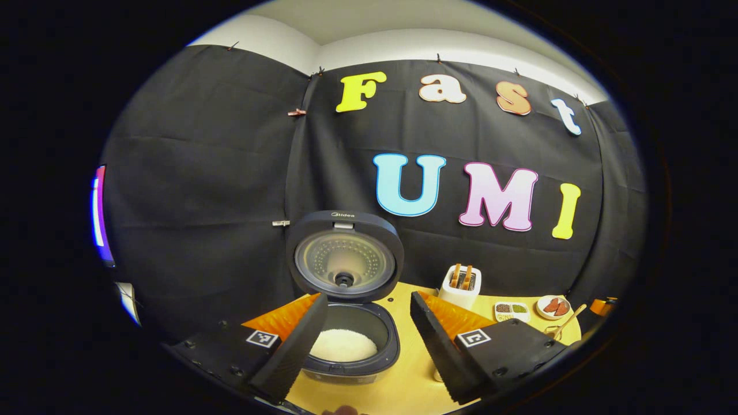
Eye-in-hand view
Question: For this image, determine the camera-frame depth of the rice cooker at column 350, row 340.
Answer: About 34.3 cm

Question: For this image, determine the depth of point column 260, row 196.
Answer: About 83.0 cm

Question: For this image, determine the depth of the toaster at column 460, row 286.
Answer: About 47.1 cm

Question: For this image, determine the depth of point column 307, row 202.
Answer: About 99.1 cm

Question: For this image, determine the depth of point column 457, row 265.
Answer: About 52.4 cm

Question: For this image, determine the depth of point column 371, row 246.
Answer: About 32.5 cm

